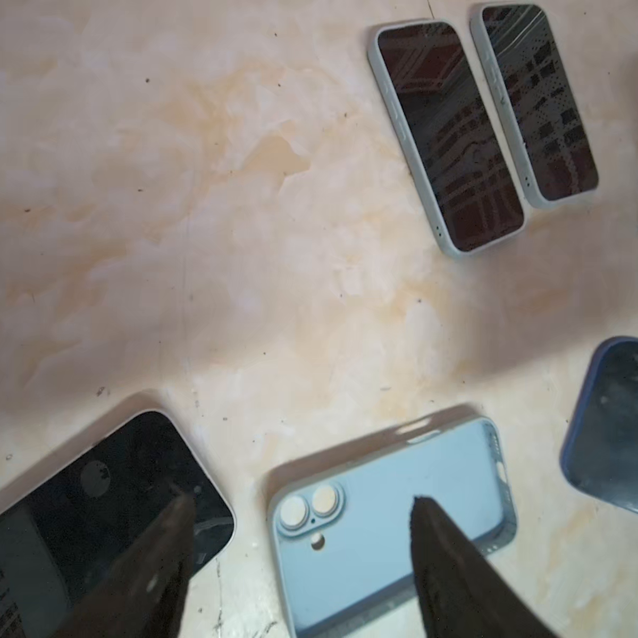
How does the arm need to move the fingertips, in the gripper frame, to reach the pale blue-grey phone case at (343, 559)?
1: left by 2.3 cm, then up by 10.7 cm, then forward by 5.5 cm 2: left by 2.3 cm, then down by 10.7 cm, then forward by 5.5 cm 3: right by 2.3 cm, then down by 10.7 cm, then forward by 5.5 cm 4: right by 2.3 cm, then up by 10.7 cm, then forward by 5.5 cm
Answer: 3
